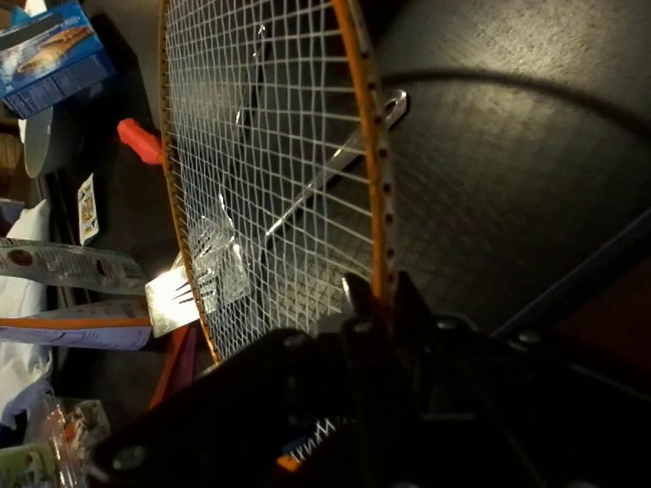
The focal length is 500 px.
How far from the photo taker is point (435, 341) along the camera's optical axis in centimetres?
12.4

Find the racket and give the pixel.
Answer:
[373,163]

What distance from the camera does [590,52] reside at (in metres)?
0.237

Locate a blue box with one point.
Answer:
(45,57)

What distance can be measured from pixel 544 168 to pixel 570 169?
0.039 ft

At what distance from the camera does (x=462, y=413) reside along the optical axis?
0.337 feet

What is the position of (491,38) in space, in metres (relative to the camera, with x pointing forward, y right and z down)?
(0.274, 0.088, -0.110)

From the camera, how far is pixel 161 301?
44.9 cm

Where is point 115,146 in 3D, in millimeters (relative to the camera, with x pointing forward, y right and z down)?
(677, -293, -137)

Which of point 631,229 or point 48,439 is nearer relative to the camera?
point 631,229

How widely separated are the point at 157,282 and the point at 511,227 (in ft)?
1.050

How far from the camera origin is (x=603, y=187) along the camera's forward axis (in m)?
0.231

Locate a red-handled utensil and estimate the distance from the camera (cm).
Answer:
(140, 139), 56.5 cm

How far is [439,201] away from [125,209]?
0.478m

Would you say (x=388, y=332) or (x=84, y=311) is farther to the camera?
(x=84, y=311)

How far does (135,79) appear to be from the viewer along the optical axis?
64.4 cm

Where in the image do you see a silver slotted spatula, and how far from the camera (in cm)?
[170, 303], 44.4 cm

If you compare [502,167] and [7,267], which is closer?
[502,167]

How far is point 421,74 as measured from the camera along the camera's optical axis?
30.6 centimetres

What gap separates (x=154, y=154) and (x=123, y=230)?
5.60 inches

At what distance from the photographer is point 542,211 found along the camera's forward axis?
0.250 meters
